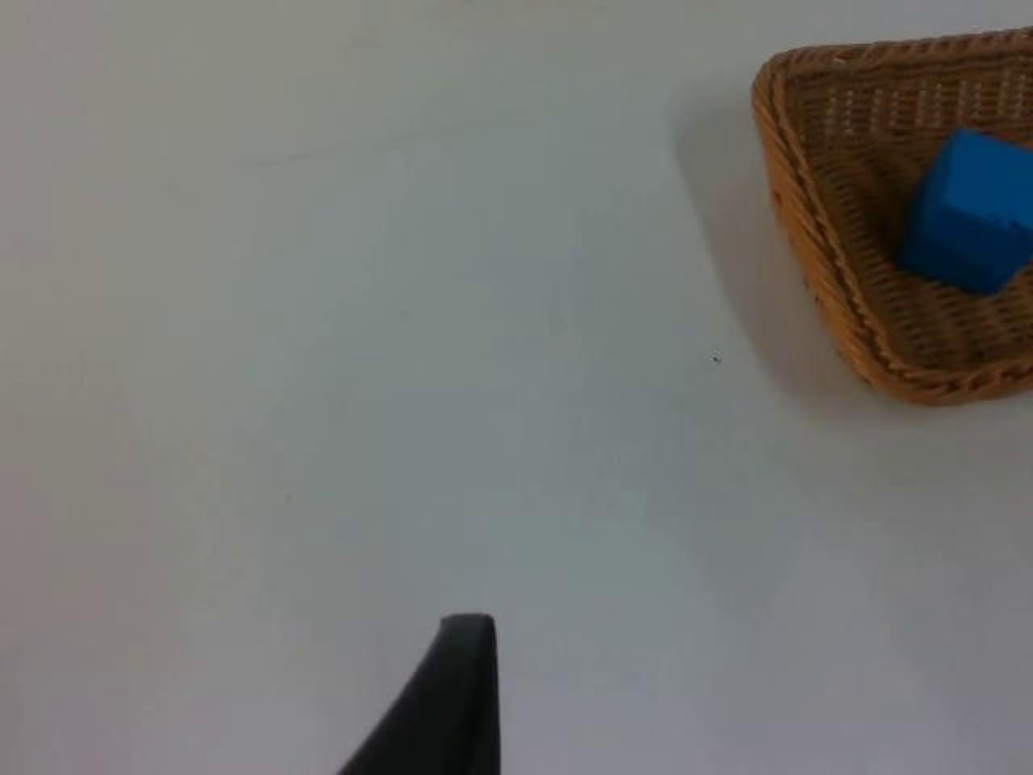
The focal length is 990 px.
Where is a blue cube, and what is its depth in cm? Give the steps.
Location: (970, 212)
Edge pixels: (956, 287), (996, 139)
Span in pixels = √((996 - 956)² + (287 - 139)²) = 153 px
Physical span ≈ 7.1 cm
Distance from the camera = focal length × physical span / span in pixels = 990 × 7.1 / 153 = 45.9 cm
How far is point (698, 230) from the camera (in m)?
0.523
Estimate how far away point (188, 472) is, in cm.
43.5
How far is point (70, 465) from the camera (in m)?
0.432
